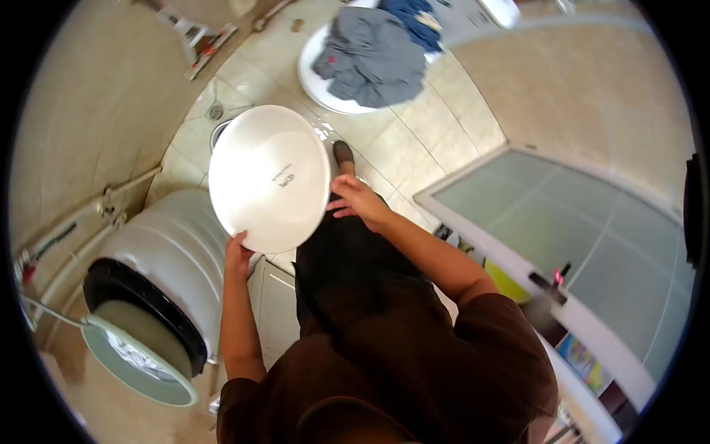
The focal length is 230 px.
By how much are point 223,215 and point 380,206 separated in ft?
1.365

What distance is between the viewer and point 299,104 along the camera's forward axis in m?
1.008

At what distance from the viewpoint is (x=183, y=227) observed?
2.457ft

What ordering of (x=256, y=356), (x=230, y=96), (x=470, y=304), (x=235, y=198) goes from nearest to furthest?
(x=470, y=304)
(x=256, y=356)
(x=235, y=198)
(x=230, y=96)

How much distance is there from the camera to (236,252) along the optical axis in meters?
0.480

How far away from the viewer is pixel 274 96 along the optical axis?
3.169ft

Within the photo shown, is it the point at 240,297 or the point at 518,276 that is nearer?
the point at 240,297

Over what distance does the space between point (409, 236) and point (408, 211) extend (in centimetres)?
102.7

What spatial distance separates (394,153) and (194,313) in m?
1.183

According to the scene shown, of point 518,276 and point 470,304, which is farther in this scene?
point 518,276

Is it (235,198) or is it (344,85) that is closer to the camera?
(235,198)

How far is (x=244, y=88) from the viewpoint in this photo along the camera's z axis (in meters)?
0.903

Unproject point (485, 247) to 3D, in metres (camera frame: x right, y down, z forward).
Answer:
(0.489, 0.141, 0.753)

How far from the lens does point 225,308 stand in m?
0.406

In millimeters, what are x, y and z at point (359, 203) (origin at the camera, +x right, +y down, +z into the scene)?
(6, -11, 409)

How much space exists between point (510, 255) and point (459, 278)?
1.593 ft

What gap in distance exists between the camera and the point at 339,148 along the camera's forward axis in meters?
1.137

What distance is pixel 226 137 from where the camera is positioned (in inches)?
19.10

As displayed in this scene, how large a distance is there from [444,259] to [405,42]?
0.595m

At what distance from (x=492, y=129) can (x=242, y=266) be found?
1.624 meters

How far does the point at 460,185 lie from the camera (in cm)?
114.2

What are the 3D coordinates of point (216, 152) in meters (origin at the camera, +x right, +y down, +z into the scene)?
(-0.363, -0.148, 0.498)

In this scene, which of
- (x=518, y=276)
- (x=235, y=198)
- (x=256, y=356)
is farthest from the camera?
(x=518, y=276)
